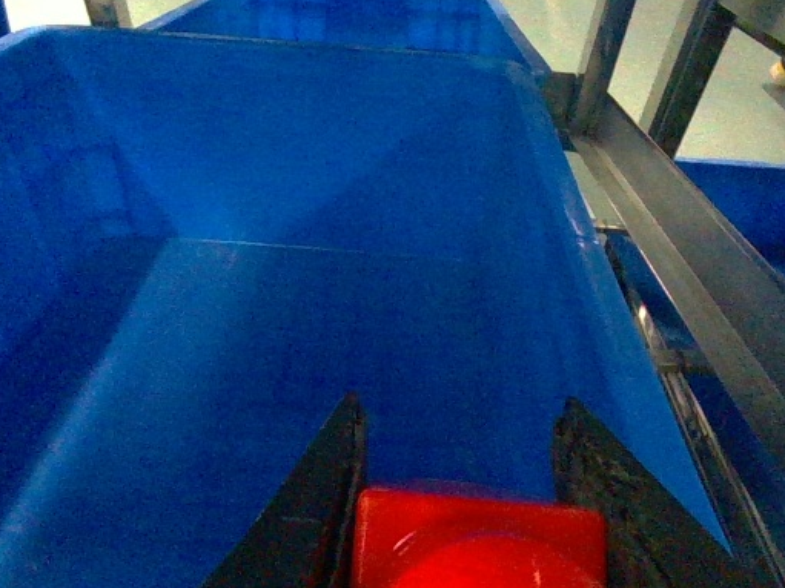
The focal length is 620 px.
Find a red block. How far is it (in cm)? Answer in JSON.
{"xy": [440, 559], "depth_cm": 6.6}
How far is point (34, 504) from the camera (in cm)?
31.0
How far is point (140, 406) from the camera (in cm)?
36.6
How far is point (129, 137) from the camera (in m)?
0.44
